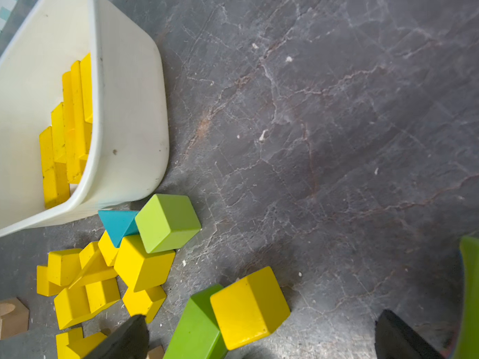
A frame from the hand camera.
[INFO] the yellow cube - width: 1.6 inches
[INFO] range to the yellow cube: 4.9 inches
